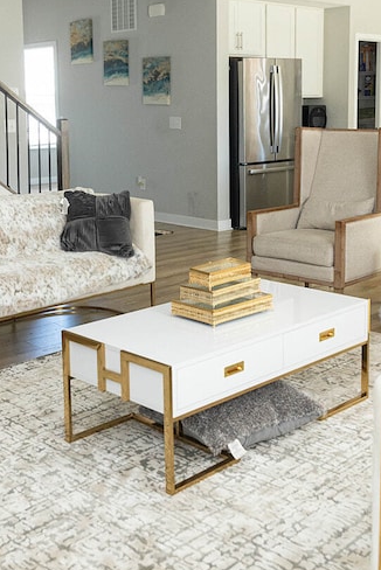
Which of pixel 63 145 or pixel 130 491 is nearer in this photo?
pixel 130 491

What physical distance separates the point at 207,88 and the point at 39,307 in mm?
4425

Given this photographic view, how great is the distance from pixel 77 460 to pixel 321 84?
776 cm

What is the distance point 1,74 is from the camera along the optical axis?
24.0 feet

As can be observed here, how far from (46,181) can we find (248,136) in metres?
3.52

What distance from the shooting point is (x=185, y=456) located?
297 cm

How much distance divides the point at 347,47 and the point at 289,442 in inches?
291

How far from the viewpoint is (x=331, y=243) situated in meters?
4.73

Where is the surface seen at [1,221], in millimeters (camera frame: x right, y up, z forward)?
(-1092, 369, 4525)

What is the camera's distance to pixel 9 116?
24.7 feet

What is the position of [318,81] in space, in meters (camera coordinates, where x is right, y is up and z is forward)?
(1.59, 2.53, 9.65)

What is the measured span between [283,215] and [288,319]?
2.11 metres

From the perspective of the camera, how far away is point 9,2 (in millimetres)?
7223

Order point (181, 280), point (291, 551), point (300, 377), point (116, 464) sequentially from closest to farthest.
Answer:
point (291, 551) → point (116, 464) → point (300, 377) → point (181, 280)

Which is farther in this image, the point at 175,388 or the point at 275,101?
the point at 275,101

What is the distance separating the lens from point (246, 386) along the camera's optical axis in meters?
2.92

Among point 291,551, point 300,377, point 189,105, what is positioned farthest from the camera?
point 189,105

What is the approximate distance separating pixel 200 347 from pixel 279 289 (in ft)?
3.24

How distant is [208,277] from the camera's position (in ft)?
10.5

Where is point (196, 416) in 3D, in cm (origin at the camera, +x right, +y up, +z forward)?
(2, -50, 307)

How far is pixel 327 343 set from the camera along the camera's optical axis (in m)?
3.31

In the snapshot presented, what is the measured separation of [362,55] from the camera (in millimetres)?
9963

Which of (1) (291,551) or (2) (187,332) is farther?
(2) (187,332)
